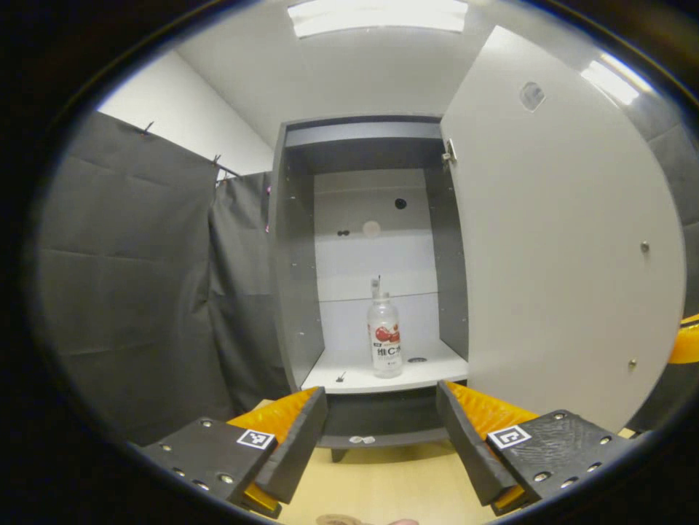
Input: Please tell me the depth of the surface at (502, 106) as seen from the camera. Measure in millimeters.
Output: Around 215 mm
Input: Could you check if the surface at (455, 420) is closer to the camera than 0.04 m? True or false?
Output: False
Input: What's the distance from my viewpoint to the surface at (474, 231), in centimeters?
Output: Around 39.2 cm
